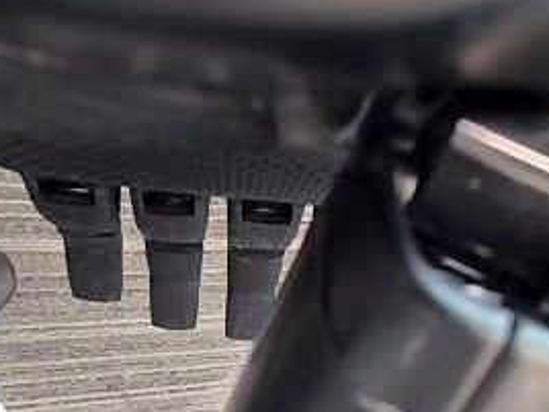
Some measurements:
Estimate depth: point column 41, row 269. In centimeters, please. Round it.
Roughly 62 cm.

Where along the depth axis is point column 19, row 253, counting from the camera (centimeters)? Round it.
62 cm, roughly.

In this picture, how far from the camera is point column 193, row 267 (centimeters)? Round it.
15 cm, roughly.

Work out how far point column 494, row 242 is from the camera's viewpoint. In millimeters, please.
Estimated at 59 mm.

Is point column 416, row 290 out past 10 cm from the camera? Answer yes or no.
no

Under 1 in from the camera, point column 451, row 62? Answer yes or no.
no

